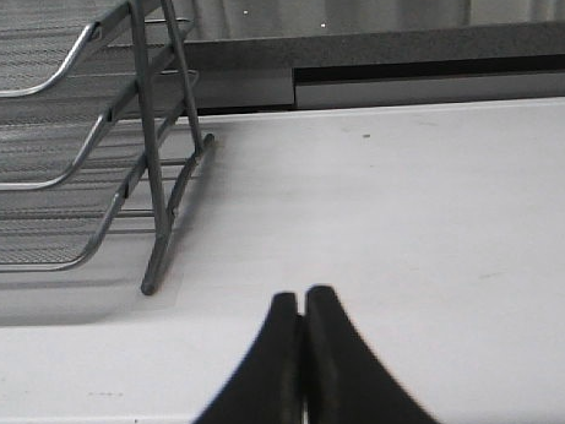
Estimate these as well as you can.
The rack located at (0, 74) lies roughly 358 millimetres from the fingertips.
